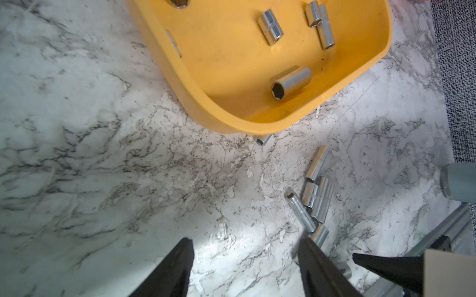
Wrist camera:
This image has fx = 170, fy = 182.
Question: My fingers vs the thin socket at (293, 82): how far apart, left to right?
Answer: From here, 51 mm right.

Question: Could you tell me how far to the left or right the slim socket at (295, 202) is from the fingers?
Answer: From here, 54 mm right.

Question: in the cam frame, jaws up or down toward the thin socket at (293, 82)
Answer: Up from the camera's view.

Question: Along the approach vector, what's the offset from the TCP to the thin socket at (293, 82)?
Answer: About 113 mm, forward only.

Question: Approach-axis distance from fingertips to the slim socket at (295, 202), please.
Answer: 66 mm from the fingertips.

